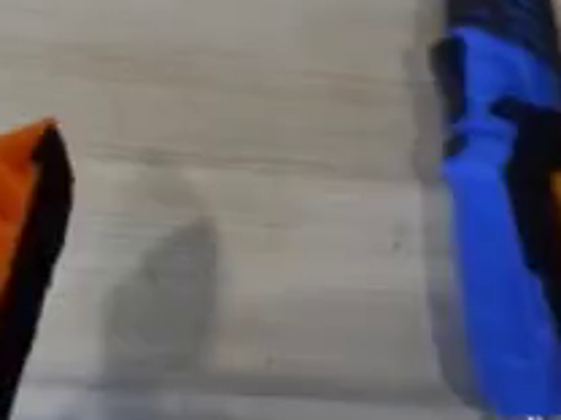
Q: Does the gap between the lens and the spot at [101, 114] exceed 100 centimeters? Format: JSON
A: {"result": false}
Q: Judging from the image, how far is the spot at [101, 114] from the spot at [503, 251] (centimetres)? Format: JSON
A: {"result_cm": 17}
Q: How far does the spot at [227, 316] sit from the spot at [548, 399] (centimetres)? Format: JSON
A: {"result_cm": 13}
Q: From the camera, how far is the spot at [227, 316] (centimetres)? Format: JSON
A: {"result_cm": 40}
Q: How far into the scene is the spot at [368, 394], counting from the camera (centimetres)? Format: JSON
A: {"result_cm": 40}
